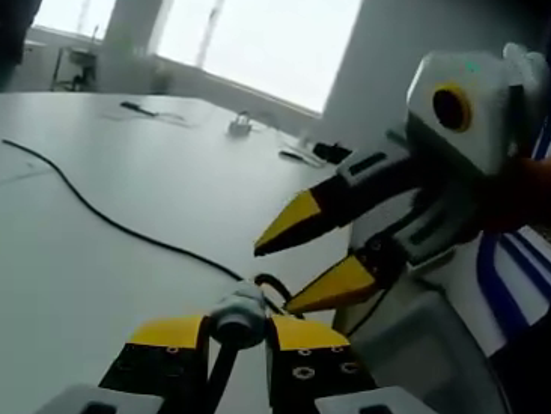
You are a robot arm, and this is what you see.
camera to the gland at (238, 310) distance pls It's roughly 0.11 m from the lens.
the depth at point (197, 88)? 2.63 m or so.
Where along the depth axis is point (226, 29), counting from the camera? The camera is 2.42 m from point (226, 29).
Find the depth of point (282, 202). Depth: 0.87 m.
Is point (340, 91) nearer the camera than point (399, 374), or is it the reverse? That's point (399, 374).
Report the depth value at point (280, 2). The depth is 2.22 m.
Point (286, 68) is how far from the camera? 2.36 m, roughly.
